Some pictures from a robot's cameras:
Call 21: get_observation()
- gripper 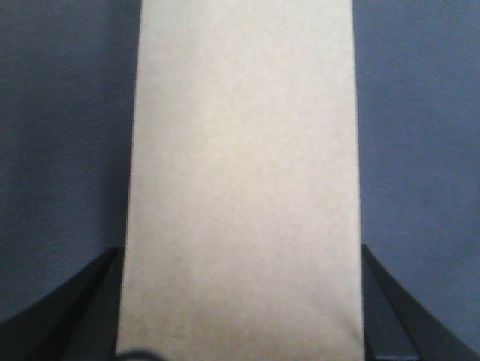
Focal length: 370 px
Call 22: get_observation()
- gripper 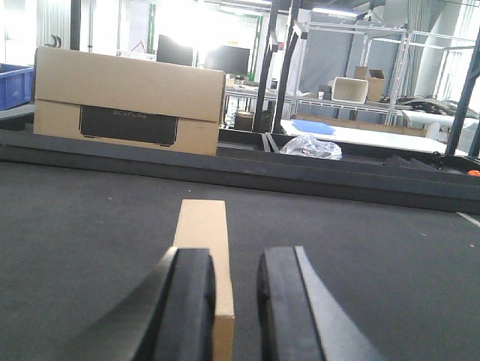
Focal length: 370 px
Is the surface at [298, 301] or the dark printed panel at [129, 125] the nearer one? The surface at [298, 301]
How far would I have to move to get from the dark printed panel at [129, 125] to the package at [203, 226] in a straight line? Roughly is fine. 667 millimetres
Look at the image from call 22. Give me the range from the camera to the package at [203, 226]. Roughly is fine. 380 millimetres
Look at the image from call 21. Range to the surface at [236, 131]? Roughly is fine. 80 millimetres
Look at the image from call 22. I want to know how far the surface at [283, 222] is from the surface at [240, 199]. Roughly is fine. 148 millimetres
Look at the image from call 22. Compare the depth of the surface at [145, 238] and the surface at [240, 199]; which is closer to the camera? The surface at [145, 238]
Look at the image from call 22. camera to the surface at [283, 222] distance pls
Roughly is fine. 814 millimetres
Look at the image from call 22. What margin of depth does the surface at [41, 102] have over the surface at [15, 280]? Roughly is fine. 440 millimetres
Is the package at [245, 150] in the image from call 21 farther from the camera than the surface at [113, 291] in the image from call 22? No
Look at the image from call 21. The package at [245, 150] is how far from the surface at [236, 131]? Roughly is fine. 5 millimetres
